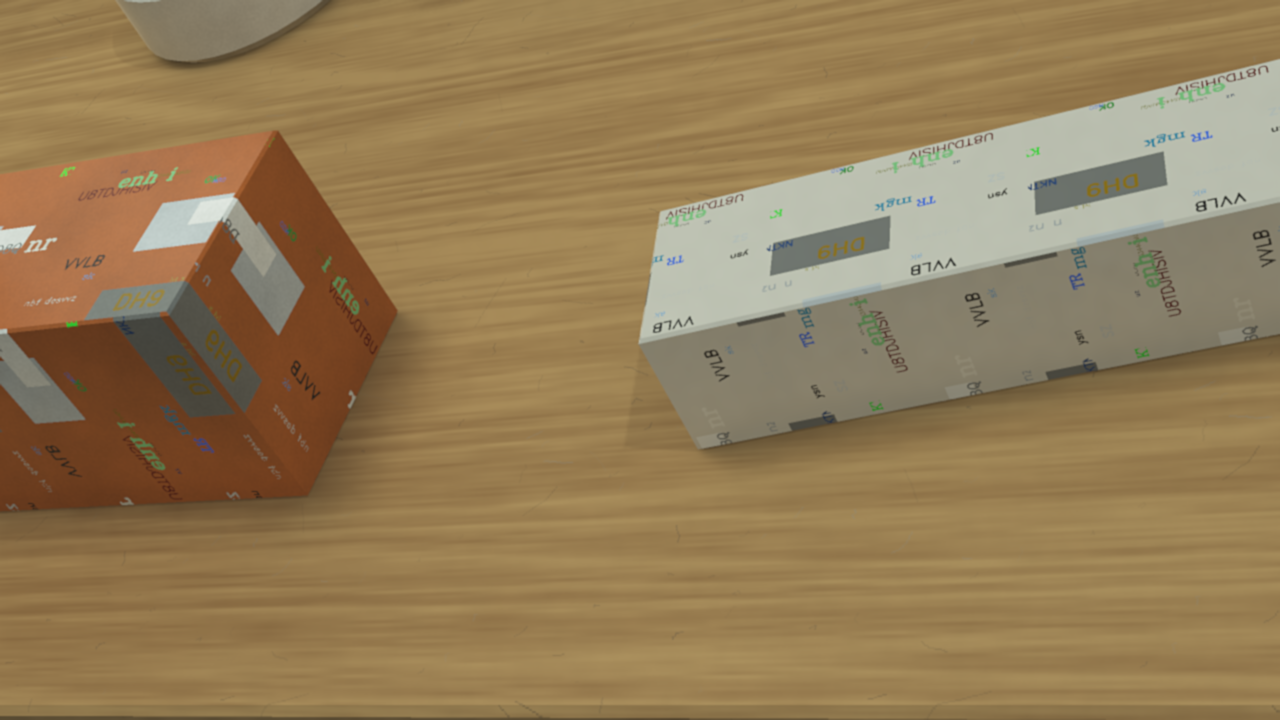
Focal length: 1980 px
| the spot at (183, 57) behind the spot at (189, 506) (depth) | 18 centimetres. |
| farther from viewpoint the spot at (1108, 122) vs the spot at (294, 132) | The spot at (294, 132). |
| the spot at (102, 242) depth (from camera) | 51 centimetres. |
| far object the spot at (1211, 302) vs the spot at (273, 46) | The spot at (273, 46). |
